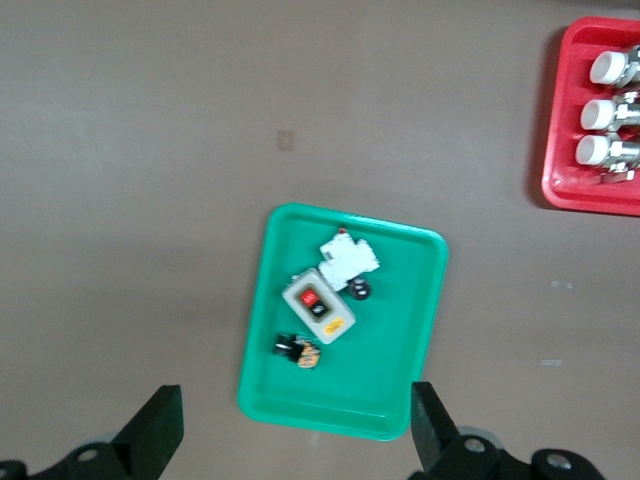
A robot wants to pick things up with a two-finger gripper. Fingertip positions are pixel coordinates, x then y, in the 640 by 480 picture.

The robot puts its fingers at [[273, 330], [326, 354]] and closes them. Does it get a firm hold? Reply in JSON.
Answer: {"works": true}

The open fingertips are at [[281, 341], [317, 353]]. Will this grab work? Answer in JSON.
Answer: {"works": false, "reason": "too_narrow"}

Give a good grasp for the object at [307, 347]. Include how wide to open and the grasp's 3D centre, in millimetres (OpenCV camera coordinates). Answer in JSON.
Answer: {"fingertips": [[268, 347], [326, 353]], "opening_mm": 88, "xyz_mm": [-38, 162, 590]}

